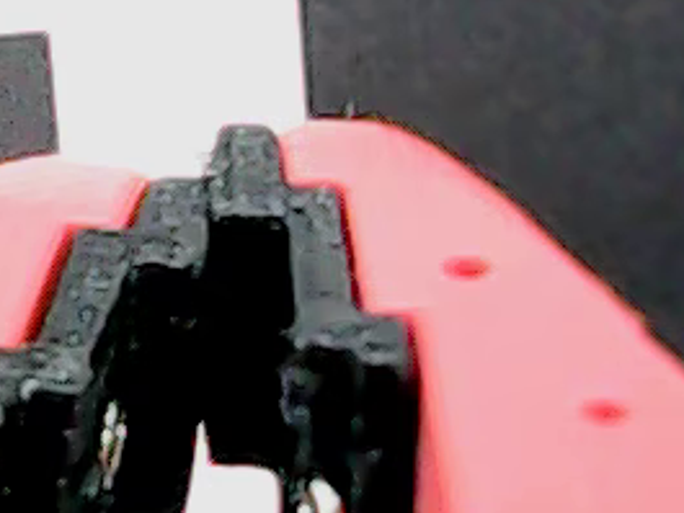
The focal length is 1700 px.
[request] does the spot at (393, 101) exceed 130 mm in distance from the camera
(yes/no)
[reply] no
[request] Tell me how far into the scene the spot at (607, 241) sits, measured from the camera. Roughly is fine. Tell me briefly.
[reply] 83 mm.
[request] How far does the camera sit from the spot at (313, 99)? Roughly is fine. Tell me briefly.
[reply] The spot at (313, 99) sits about 81 mm away.
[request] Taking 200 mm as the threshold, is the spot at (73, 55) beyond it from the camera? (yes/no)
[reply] no
